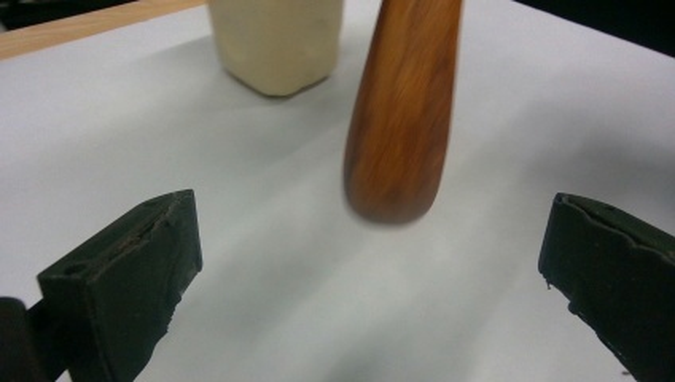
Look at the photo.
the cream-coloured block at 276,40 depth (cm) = 23.6
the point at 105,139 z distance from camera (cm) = 23.7
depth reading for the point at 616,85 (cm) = 34.2
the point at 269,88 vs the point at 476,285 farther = point at 269,88
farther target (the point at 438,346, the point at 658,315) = point at 438,346
